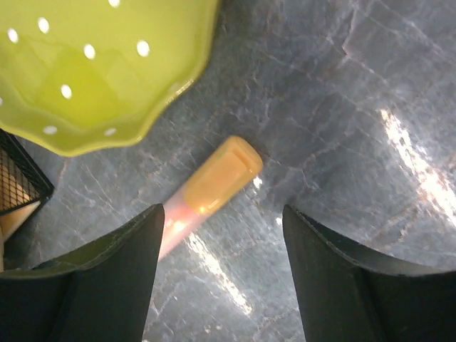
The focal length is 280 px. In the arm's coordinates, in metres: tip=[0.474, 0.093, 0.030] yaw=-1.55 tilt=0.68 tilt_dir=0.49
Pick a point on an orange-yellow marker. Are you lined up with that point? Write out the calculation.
Orange-yellow marker: at (235, 164)
Spot straight below the gripper: (226, 207)
Offset right in the image ≈ 0.008 m
Offset up in the image ≈ 0.027 m
Image right, in the arm's axes = (cos(yaw), sin(yaw)) = (cos(-1.55), sin(-1.55)) = (0.021, -1.000)
Image up, in the arm's axes = (-sin(yaw), cos(yaw)) = (1.000, 0.021)
Move = offset right × image right + offset up × image up = 0.008 × (0.021, -1.000) + 0.027 × (1.000, 0.021) = (0.027, -0.007) m
Goal = tip + move = (0.474, 0.093) + (0.027, -0.007) = (0.501, 0.086) m
Length of the move = √(0.027² + (-0.007)²) = 0.028 m
Lined up (within 0.02 m)? 0.028 ≥ 0.02, so no
